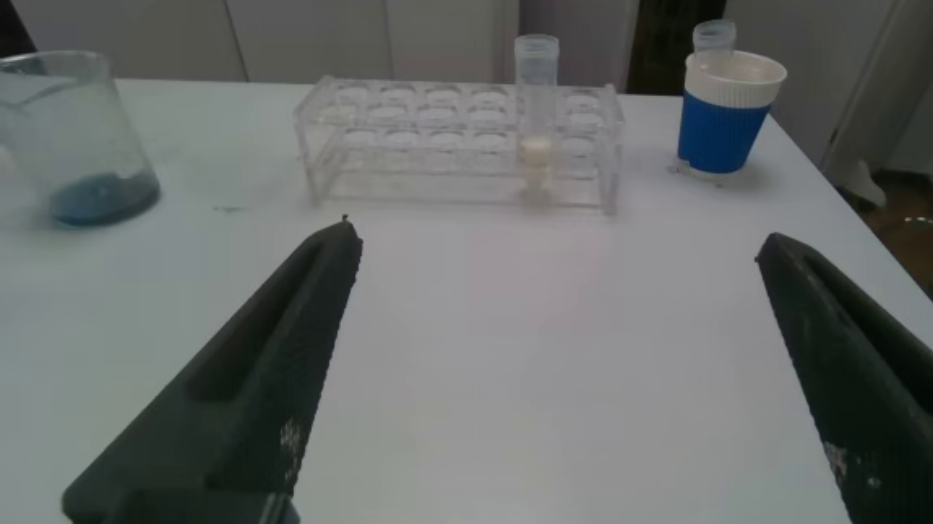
(1) will need to grip the blue paper cup, how wide is it
Solution: The width of the blue paper cup is 0.061 m.
(2) What's the end-to-end length of the blue paper cup?
Solution: From one end to the other, the blue paper cup is roughly 0.101 m.
